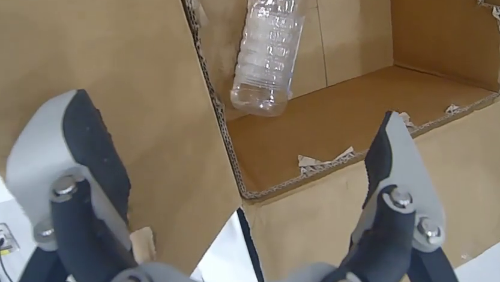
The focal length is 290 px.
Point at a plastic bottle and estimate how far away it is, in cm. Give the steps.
Position in the image: (275, 3)
Endpoints: (245, 25), (300, 35)
Apparent size = √((300 - 245)² + (35 - 25)²) = 56 px
Physical size ≈ 6.2 cm
Distance from the camera = focal length · physical size / apparent size = 290 · 6.2 / 56 = 32.1 cm
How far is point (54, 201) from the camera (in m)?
0.080
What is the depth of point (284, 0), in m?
0.309
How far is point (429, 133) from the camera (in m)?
0.262
